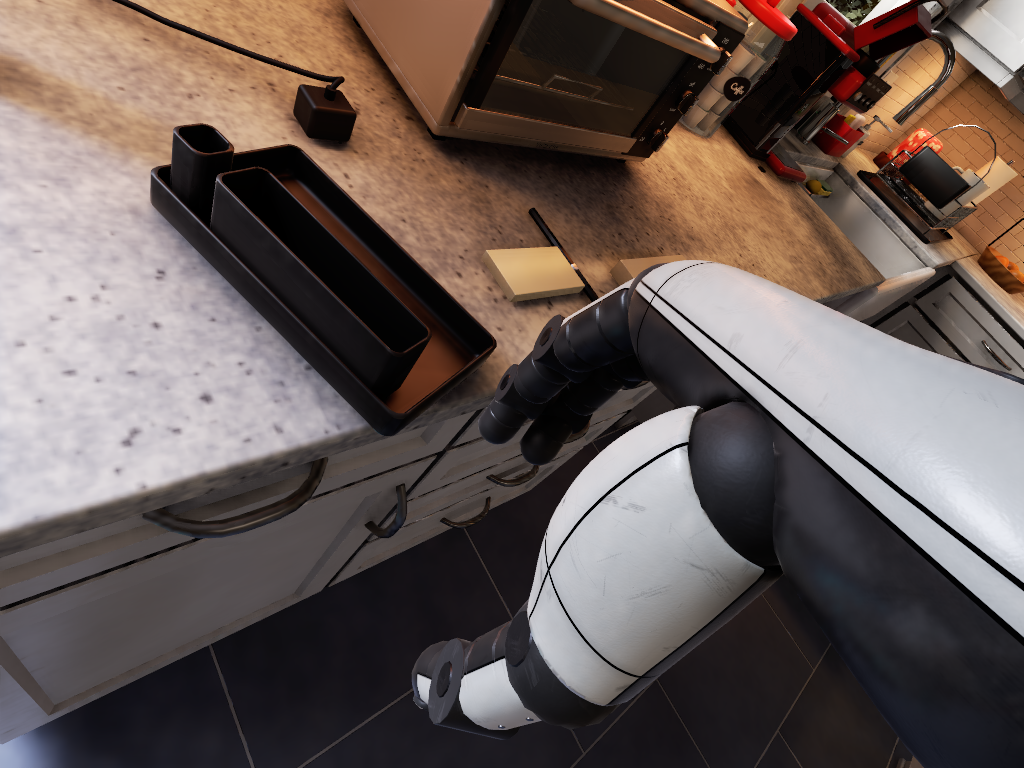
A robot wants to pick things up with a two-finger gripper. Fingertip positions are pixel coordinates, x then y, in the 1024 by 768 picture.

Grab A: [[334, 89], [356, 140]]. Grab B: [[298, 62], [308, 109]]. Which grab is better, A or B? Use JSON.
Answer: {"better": "A", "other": "finger_hits_object"}

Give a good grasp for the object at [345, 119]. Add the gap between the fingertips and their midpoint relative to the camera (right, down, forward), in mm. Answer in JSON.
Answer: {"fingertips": [[281, 98], [367, 126]], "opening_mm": 81, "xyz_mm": [-181, -263, 520]}

